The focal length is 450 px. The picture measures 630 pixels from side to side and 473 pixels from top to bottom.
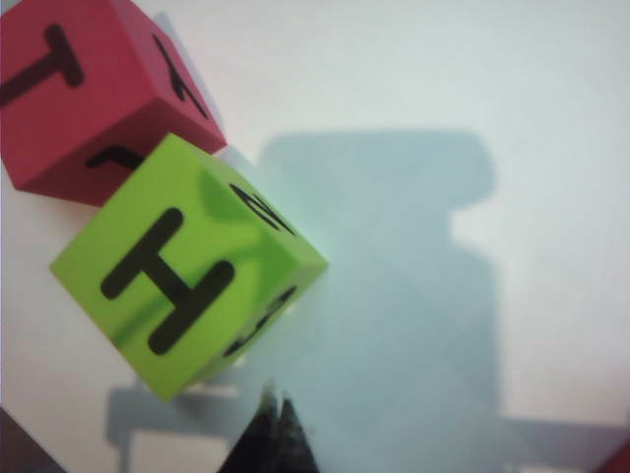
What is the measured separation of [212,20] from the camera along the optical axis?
0.177 meters

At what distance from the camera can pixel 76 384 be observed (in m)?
0.174

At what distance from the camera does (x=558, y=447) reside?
146 millimetres

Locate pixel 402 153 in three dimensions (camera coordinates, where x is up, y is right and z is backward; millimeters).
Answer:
(29, 29, -161)

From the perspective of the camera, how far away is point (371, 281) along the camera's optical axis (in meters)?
0.159

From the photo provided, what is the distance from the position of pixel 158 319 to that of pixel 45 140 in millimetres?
61

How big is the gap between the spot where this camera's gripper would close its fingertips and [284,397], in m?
0.069

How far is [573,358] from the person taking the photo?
0.482 ft

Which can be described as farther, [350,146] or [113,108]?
[350,146]

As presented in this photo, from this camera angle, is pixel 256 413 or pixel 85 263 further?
pixel 256 413

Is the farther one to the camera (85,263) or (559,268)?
(559,268)

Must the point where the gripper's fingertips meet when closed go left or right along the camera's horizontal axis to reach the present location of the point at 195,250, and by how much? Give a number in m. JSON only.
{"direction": "left", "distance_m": 0.024}

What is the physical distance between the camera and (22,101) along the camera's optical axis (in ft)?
0.423

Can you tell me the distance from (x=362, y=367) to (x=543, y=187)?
8.7 cm

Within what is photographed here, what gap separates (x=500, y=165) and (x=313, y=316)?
0.277ft

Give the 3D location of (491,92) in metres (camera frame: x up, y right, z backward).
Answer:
(0.050, 0.060, -0.158)

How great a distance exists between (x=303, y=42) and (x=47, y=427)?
17.8 cm

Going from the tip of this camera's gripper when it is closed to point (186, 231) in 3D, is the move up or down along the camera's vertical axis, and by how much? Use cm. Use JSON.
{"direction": "up", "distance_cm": 3.8}

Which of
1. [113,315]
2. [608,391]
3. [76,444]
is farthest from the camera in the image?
[76,444]

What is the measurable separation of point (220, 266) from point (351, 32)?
105mm

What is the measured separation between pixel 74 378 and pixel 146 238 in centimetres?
9.3

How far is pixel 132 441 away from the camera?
169 millimetres

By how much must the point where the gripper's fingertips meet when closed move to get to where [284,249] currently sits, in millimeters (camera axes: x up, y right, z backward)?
(33, 0, -17)

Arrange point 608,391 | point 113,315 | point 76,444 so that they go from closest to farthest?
point 113,315, point 608,391, point 76,444

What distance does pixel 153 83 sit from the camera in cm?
12.5

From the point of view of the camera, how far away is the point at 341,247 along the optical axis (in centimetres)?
16.2

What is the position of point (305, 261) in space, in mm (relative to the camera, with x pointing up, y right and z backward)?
(-7, -4, -121)
